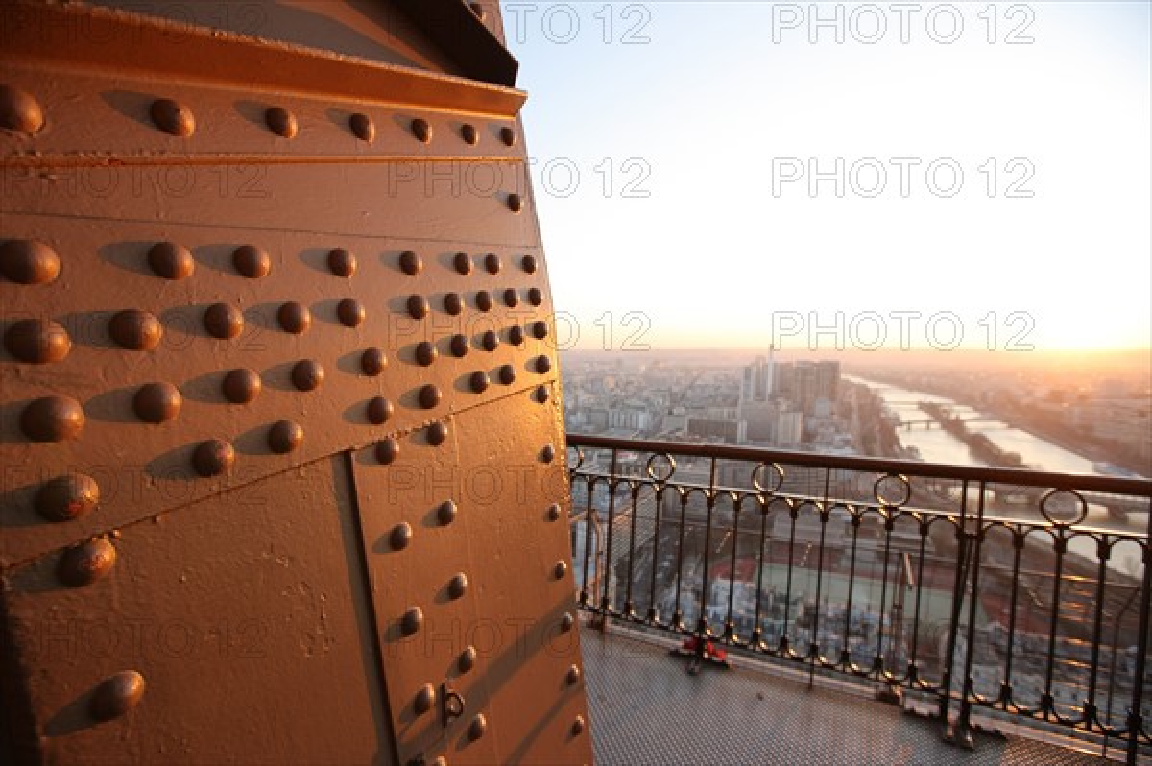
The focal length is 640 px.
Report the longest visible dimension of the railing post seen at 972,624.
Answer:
about 105 cm
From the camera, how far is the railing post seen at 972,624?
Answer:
about 266 cm
